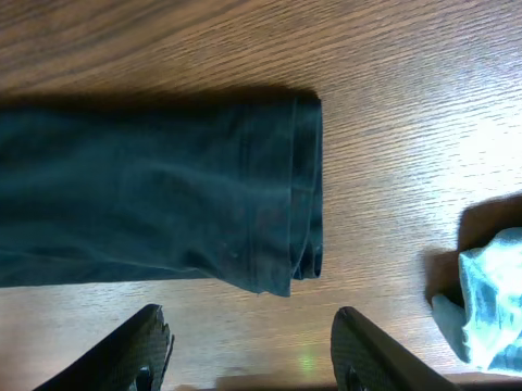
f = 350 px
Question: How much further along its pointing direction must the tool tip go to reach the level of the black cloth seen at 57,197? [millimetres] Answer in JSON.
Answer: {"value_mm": 128}

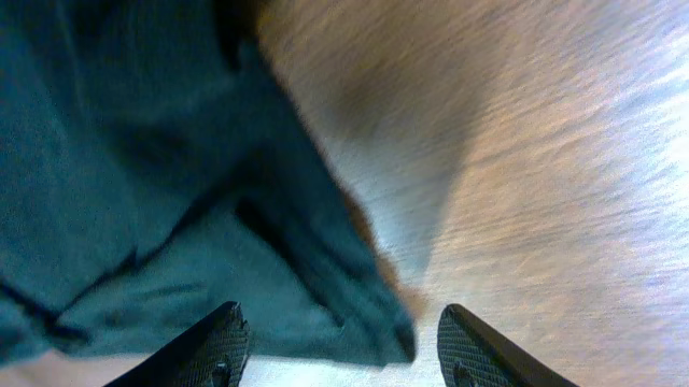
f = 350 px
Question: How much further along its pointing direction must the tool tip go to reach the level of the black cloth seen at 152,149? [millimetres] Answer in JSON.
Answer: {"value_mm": 40}

